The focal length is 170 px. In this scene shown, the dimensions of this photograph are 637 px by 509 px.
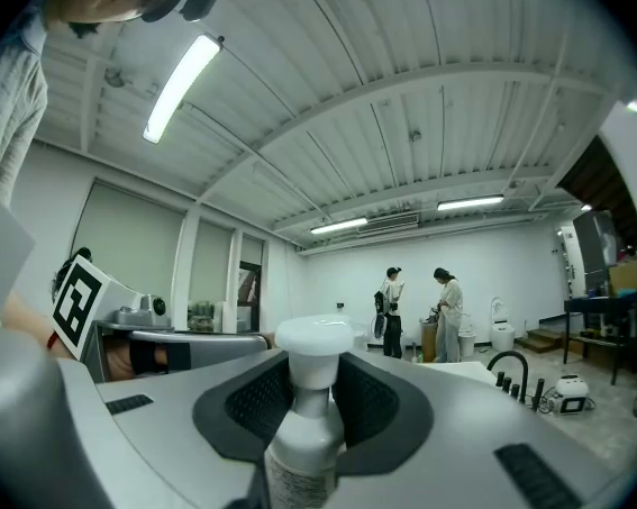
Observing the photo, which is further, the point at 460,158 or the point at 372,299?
the point at 372,299

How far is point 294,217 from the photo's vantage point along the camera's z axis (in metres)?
3.382

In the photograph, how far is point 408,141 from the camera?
1.658 metres

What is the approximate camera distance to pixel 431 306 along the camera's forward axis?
10.034 feet

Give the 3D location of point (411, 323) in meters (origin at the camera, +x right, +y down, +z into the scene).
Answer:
(1.991, 1.434, 3.168)

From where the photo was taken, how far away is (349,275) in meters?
4.145

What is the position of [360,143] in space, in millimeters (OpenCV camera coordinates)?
(484, -1305, 1778)

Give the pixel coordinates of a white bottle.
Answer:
(307, 423)

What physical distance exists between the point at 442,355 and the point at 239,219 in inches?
169.01

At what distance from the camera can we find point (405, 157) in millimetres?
1908

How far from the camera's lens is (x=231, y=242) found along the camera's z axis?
120.44 inches

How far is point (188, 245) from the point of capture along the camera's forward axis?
7.287ft

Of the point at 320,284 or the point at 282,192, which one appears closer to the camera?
the point at 282,192

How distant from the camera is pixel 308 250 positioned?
440.5cm

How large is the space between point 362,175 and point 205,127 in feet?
6.803

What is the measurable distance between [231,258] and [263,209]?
43.83 inches

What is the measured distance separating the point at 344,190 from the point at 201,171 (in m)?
2.166

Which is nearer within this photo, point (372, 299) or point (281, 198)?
point (281, 198)
